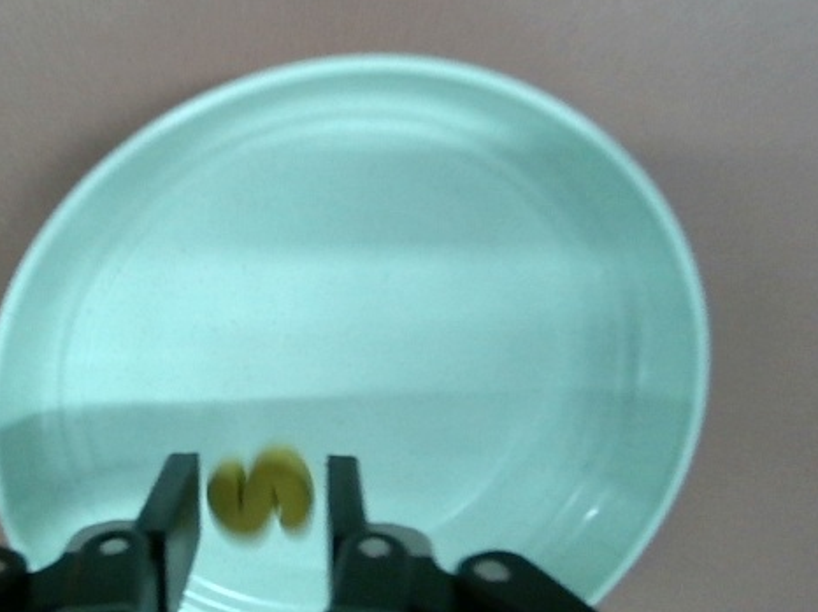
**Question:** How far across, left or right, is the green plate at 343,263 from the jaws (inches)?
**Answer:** right 0.8 in

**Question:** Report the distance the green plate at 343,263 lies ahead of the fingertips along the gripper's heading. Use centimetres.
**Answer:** 3.5 cm

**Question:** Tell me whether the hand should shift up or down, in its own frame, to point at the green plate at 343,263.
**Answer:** up

